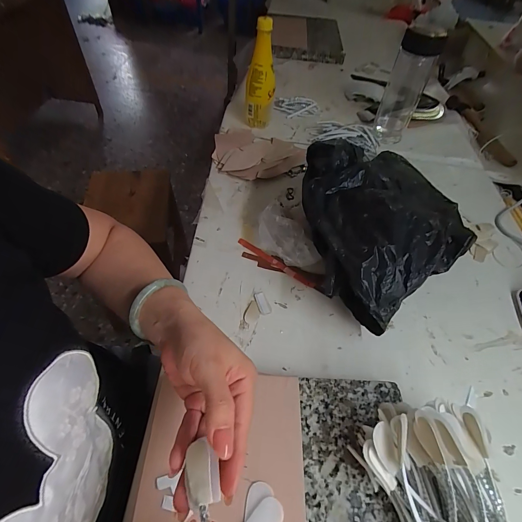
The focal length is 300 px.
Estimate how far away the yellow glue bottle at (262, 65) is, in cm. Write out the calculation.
Edge pixels: (260, 16), (260, 128)
Physical size ≈ 24.0 cm
Size in pixels = 128 - 16 = 112 px
Distance = focal length · physical size / size in pixels = 300 · 24.0 / 112 = 64.3 cm
